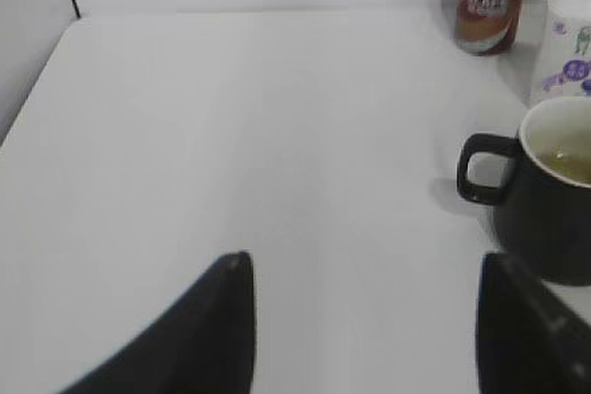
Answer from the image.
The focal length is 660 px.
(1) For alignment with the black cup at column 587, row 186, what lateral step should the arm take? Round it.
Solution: With respect to the gripper tips, the lateral displacement of the black cup at column 587, row 186 is 13 cm right.
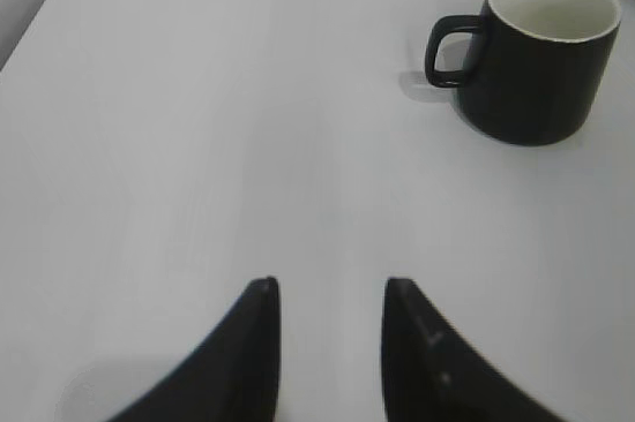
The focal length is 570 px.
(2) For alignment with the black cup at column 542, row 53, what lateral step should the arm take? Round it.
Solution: With respect to the gripper tips, the lateral displacement of the black cup at column 542, row 53 is 13 cm right.
